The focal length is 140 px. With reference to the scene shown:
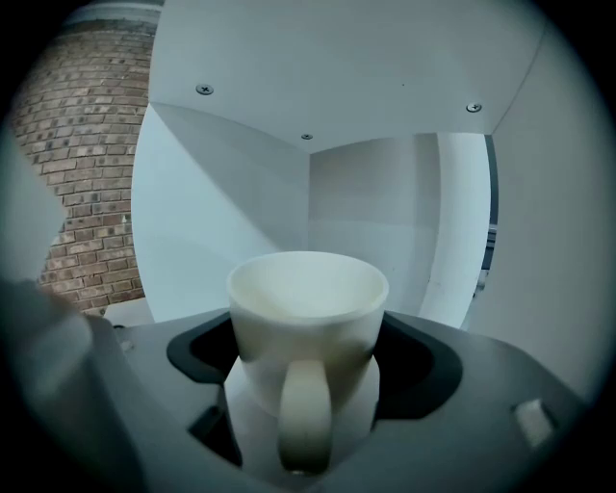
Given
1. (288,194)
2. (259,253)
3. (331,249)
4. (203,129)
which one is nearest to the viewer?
(203,129)

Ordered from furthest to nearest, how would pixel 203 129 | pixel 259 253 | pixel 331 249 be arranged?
pixel 331 249, pixel 259 253, pixel 203 129

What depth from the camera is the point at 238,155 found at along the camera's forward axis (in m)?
0.14

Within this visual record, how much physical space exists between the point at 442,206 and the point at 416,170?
0.234 ft

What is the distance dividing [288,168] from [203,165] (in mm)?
115

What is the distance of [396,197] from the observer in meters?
0.22

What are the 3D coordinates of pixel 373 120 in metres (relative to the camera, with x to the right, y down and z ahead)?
(0.074, -0.141, 0.130)

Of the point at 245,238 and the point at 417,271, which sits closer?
the point at 245,238

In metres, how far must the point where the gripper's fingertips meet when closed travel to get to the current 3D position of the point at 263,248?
0.10

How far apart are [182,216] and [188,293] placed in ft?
0.24

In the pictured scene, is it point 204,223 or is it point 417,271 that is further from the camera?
point 417,271

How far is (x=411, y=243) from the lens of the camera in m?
0.21

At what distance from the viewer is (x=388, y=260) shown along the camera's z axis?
0.24 m

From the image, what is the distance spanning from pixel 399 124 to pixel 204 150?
0.22m

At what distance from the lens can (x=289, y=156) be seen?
193 millimetres

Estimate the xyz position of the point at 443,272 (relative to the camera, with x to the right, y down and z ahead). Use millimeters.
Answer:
(220, 49, 186)

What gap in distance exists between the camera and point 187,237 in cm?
11.1

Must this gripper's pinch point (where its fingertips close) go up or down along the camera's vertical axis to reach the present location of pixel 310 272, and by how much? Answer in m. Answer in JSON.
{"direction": "up", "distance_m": 0.031}

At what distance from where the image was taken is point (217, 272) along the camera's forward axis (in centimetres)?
13.7

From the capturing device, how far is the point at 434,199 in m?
0.18

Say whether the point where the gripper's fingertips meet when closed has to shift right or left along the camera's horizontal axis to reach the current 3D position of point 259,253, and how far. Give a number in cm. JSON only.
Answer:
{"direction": "left", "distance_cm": 5.6}

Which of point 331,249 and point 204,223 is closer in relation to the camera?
point 204,223

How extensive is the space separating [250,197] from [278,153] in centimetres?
7.8

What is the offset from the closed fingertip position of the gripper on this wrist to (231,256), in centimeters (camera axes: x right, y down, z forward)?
(-7.8, -3.9, 4.2)

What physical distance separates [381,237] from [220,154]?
0.863ft

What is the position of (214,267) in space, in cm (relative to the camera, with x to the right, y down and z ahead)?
(-9.8, 2.5, 13.4)

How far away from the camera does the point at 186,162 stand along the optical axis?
0.321ft
